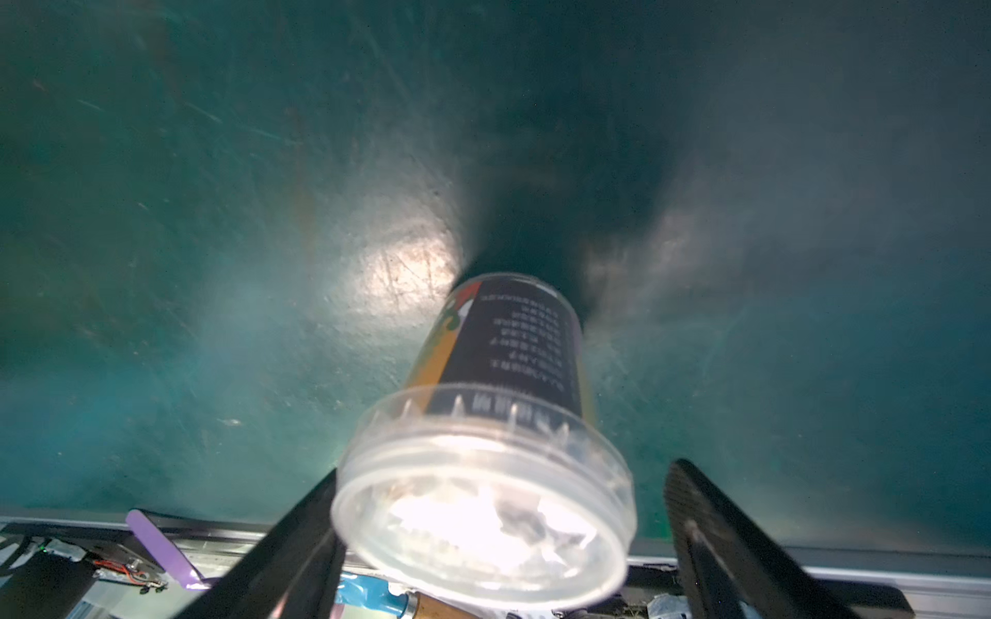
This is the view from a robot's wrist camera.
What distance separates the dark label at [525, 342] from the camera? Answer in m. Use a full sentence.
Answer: The dark label at [525, 342] is at a depth of 0.083 m.
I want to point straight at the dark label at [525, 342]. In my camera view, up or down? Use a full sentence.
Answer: The gripper, to aim squarely at the dark label at [525, 342], must move in the image up.
